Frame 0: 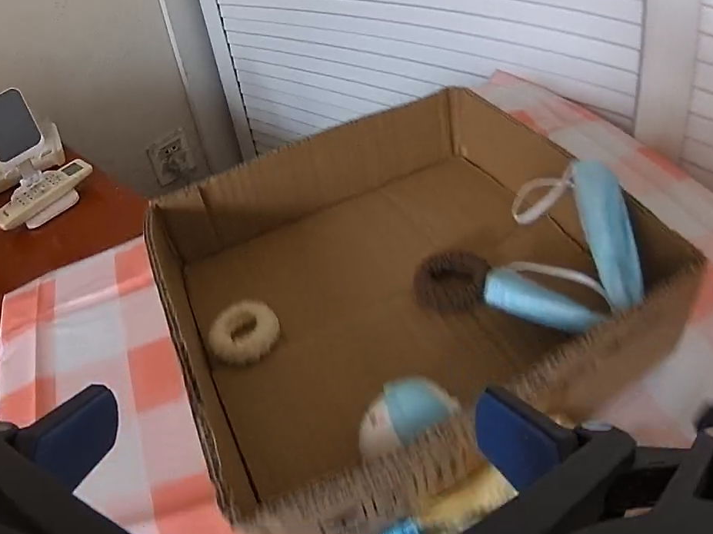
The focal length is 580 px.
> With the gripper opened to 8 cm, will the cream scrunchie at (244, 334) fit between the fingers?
Yep.
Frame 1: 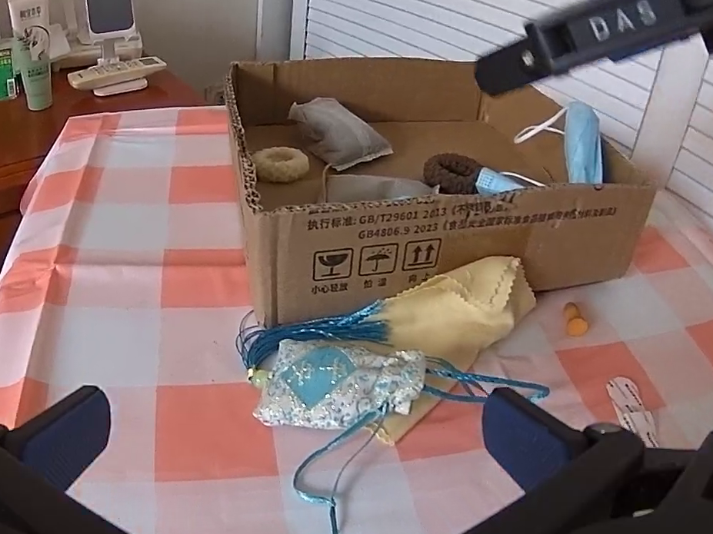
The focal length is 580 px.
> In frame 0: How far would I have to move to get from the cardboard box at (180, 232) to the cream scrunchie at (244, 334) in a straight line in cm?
9.8 cm.
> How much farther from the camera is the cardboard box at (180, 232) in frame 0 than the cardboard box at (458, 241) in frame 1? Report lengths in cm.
10.4 cm.
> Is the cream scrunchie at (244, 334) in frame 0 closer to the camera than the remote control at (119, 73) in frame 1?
Yep.
